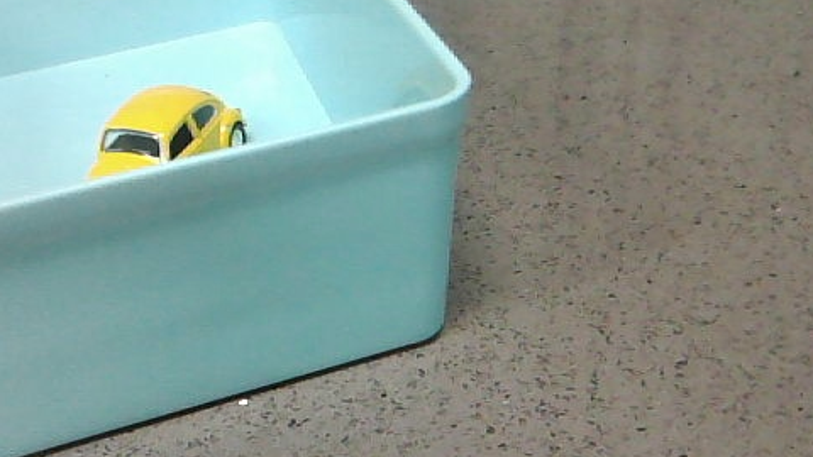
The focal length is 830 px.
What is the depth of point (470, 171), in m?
0.388
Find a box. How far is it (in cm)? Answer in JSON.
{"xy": [27, 307], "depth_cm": 24.0}
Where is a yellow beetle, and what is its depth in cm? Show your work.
Position in the image: (166, 124)
Edges: (101, 138), (229, 108)
Apparent size = sqrt((229 - 101)**2 + (138 - 108)**2) = 131 px
Actual size ~ 6.2 cm
Distance from the camera = focal length * actual size / apparent size = 830 * 6.2 / 131 = 39.3 cm
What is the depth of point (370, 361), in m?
0.307
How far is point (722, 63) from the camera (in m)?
0.436
